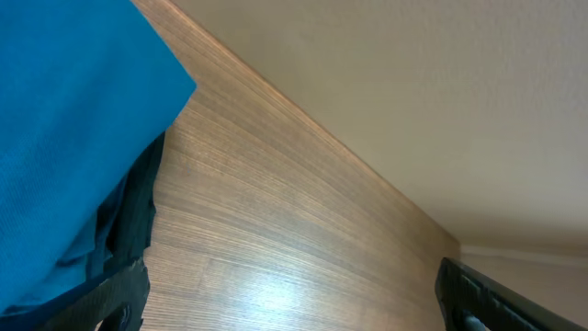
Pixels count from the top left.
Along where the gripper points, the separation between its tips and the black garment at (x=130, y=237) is 14cm.
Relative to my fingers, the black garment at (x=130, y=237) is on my left.
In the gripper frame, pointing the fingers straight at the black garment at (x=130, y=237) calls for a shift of 15cm to the left and 10cm down.
